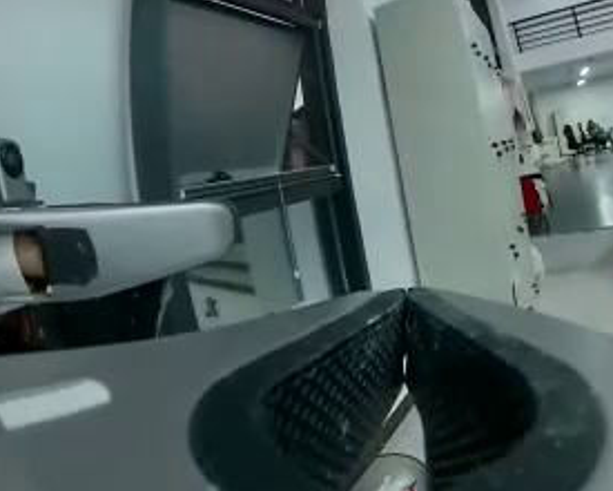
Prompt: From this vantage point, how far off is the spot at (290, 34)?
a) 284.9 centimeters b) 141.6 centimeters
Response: b) 141.6 centimeters

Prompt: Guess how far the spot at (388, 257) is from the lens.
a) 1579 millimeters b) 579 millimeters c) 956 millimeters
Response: a) 1579 millimeters

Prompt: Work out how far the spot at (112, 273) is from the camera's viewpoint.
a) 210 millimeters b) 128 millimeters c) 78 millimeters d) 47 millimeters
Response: b) 128 millimeters

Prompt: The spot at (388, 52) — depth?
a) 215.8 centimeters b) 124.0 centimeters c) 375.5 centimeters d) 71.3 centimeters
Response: b) 124.0 centimeters

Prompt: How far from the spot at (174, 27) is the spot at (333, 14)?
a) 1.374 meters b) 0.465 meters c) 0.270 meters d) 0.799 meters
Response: d) 0.799 meters

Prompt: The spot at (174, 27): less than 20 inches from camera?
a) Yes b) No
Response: b) No

